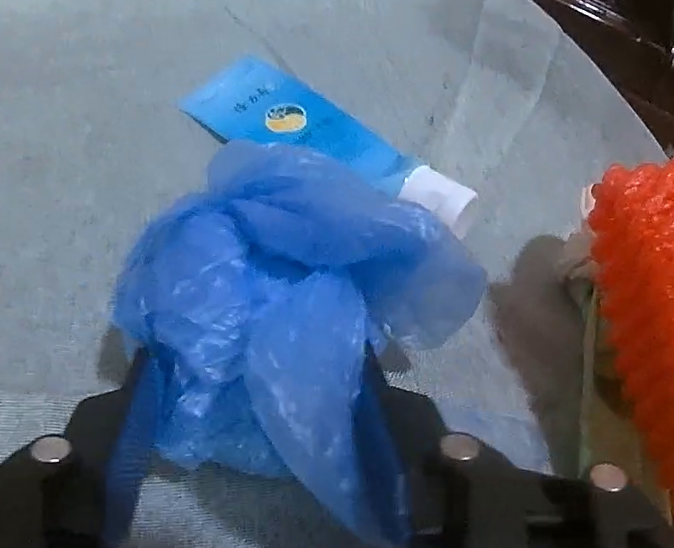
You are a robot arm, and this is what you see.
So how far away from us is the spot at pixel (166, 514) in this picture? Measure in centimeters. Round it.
It's roughly 12 centimeters from the lens.
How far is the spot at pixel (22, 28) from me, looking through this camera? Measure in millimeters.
I'd estimate 240 millimeters.
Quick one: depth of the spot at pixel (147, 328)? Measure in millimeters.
Its depth is about 106 millimeters.
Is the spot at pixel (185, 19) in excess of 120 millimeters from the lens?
yes
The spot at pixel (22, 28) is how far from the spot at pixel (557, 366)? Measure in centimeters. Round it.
Roughly 33 centimeters in a straight line.
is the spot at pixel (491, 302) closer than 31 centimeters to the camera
yes
